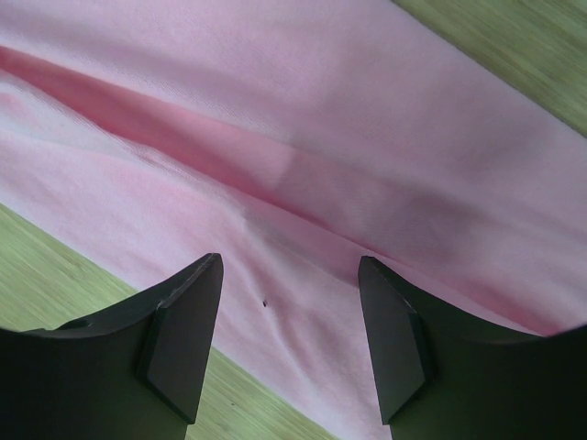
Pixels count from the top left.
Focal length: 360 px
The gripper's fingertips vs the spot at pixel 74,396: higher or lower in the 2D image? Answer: Higher.
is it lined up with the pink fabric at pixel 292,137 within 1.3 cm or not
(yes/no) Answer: No.
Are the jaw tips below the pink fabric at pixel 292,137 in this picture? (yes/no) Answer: Yes.
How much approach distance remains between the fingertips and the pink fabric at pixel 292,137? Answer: 1.8 in.
